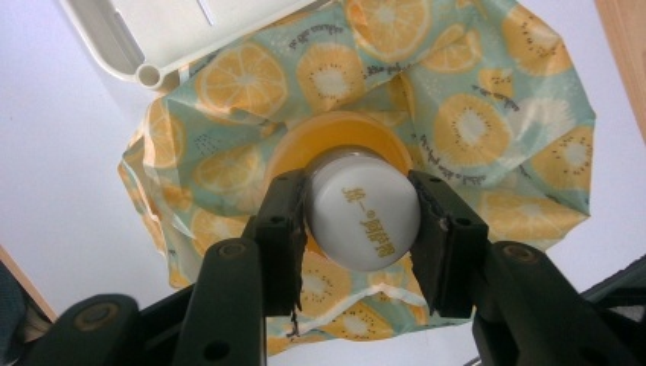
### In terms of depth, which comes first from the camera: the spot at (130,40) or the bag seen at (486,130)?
The bag seen at (486,130).

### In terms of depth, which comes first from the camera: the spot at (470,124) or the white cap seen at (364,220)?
The white cap seen at (364,220).

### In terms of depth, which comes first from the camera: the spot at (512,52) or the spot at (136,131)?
The spot at (512,52).

